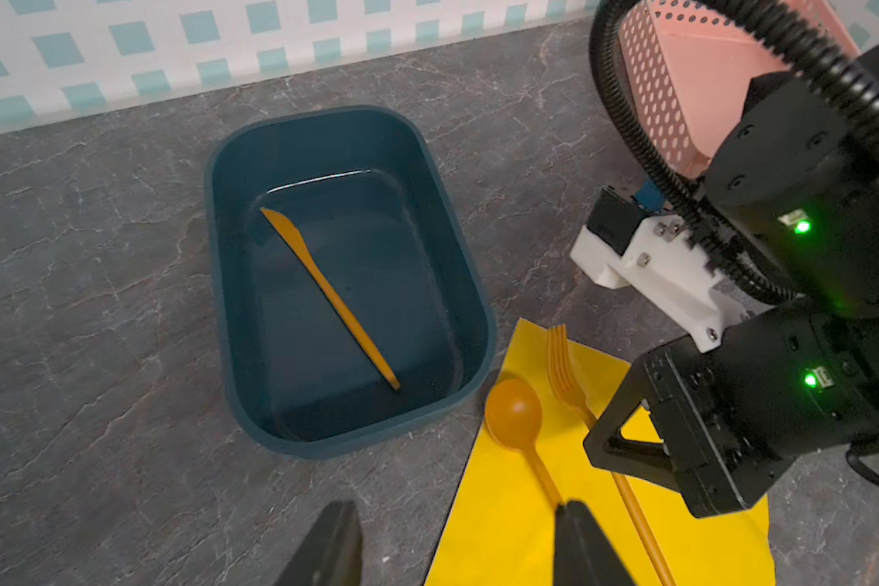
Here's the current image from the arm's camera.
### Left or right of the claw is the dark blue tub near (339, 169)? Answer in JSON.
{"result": "left"}

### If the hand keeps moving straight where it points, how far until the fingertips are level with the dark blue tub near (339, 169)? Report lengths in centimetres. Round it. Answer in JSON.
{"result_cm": 37}

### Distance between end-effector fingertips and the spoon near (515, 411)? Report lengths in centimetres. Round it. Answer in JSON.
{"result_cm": 27}

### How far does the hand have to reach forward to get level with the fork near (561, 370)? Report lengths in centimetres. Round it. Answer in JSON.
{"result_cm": 24}

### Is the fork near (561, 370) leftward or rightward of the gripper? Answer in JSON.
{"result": "right"}

